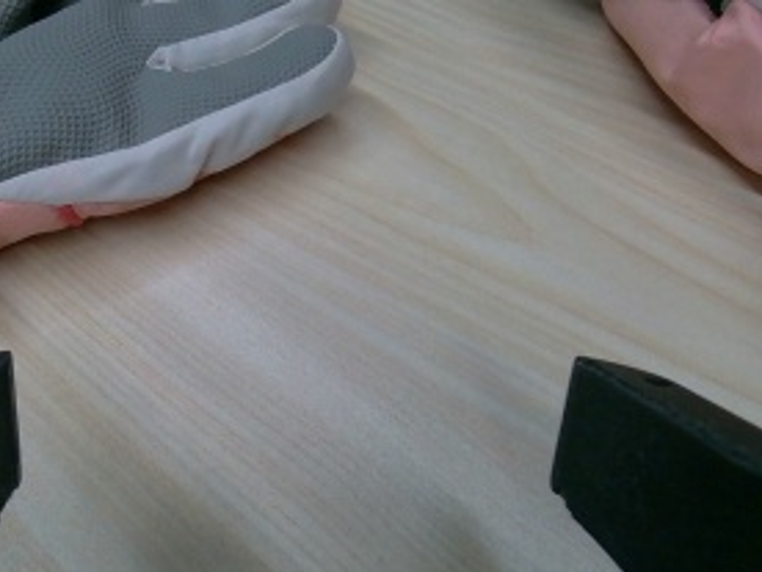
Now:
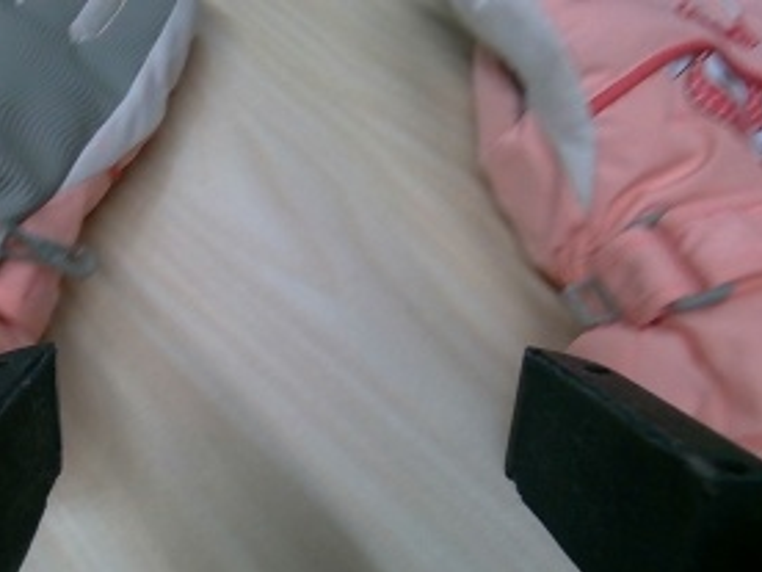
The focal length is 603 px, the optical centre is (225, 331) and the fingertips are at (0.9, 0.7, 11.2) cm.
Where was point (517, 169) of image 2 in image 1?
[732, 68]
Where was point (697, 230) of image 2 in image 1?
out of view
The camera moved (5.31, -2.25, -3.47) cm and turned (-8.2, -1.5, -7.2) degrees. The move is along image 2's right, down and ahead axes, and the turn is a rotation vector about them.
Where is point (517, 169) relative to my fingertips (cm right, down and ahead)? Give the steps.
Match in image 1: (732, 68)
Lens distortion: small
Corrected for the turn = (732, 68) rotated by (8.2, 1.5, 7.2) degrees = (835, 25)
Disparity in x = 835 - 517 = 318 px
Pixels from centre = 835 - 225 = 610 px
Depth = (focal length · move right - pixels from centre · move ahead) / disparity = (603 · 5.31 - 610 · (-3.47)) / 318 = (3201.93 - (-2116.7)) / 318 = 5318.63 / 318 = 16.7 cm
Right of the camera = (x - centre x) · depth / focal length = (517 - 225) · 16.7 / 603 = 8.1 cm
Down from the camera = (y - centre y) · depth / focal length = (169 - 331) · 16.7 / 603 = -4.5 cm
Offset = (right, down, depth) - fingertips = (8.1, -4.5, 16.7) - (0.9, 0.7, 11.2) = (7.2, -5.2, 5.5) cm
Between the fingers? no
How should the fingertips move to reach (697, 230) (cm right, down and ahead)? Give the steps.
Match in image 1: out of view, so can't triangulate
Depth ≈ 13.2 cm
Right of the camera ≈ 10.5 cm
Down from the camera ≈ -2.2 cm
Offset = (right, down, depth) - fingertips = (10.5, -2.2, 13.2) - (0.9, 0.7, 11.2) = (9.6, -2.9, 2.0) cm
Between the fingers? no
